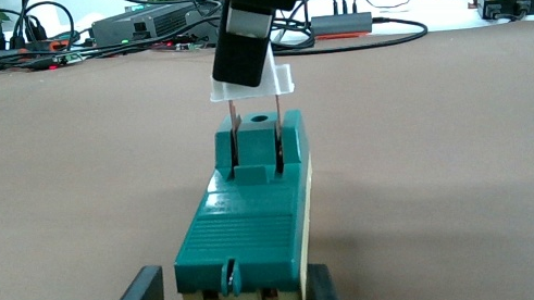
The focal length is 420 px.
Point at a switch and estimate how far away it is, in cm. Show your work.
Position in the image: (250, 229)
Opposite edges: (195, 214), (309, 218)
Span in pixels = √((309 - 195)² + (218 - 214)²) = 114 px
Physical span ≈ 4.7 cm
Depth = focal length × physical span / span in pixels = 420 × 4.7 / 114 = 17.3 cm
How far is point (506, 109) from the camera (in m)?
0.312
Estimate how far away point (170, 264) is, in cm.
19.3
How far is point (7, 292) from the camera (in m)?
0.186
